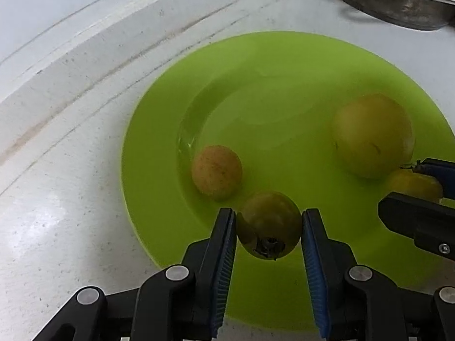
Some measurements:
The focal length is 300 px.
**Question:** Which side of the small brownish fruit near x=216, y=169, right or left in the image, would need padding to protect it from a sideways knock against the large yellow-green fruit near x=373, y=129?
a. right b. left
**Answer:** a

**Question:** If the camera pans right, will the large yellow-green fruit near x=373, y=129 drift toward the middle of the frame?
a. no b. yes
**Answer:** b

